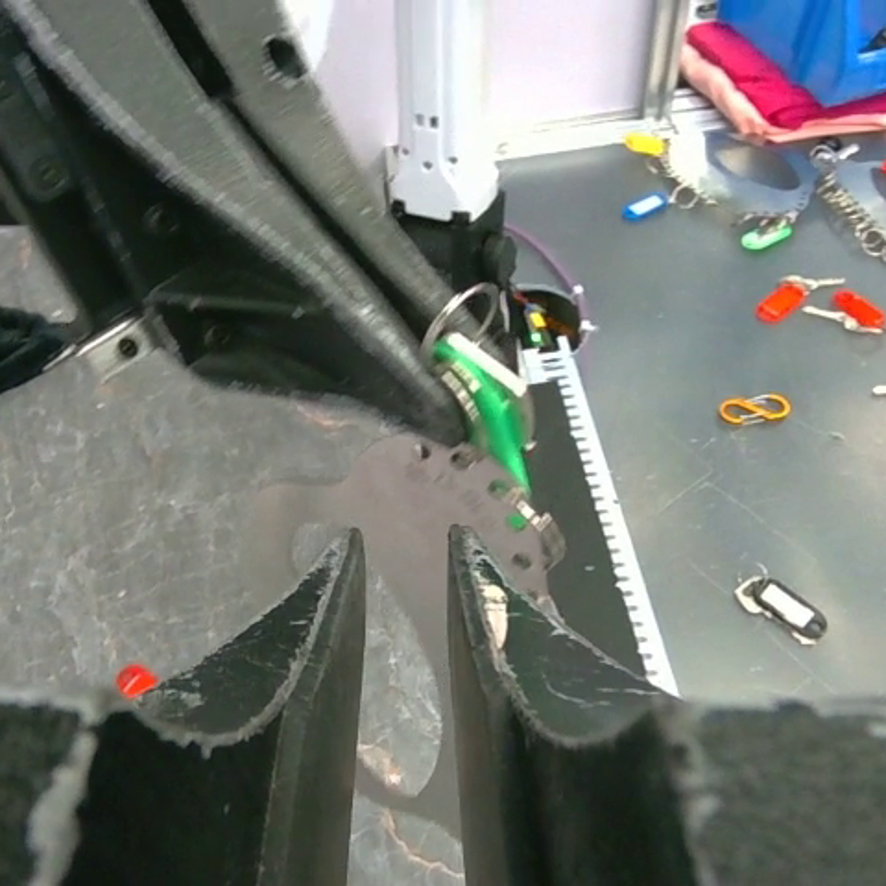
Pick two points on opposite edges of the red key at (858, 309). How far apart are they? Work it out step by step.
Actual size: about 4.6 cm
Edges: (835, 294), (884, 326)
Size in the image = sqrt((884 - 835)^2 + (326 - 294)^2) = 59 px
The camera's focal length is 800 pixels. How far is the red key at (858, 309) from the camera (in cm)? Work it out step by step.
Distance = focal length * actual size / size in the image = 800 * 4.6 / 59 = 62.4 cm
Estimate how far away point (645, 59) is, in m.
0.822
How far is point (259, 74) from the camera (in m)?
0.153
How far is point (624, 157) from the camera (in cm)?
81.7
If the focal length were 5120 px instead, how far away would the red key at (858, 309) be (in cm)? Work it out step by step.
Distance = focal length * actual size / size in the image = 5120 * 4.6 / 59 = 399.2 cm
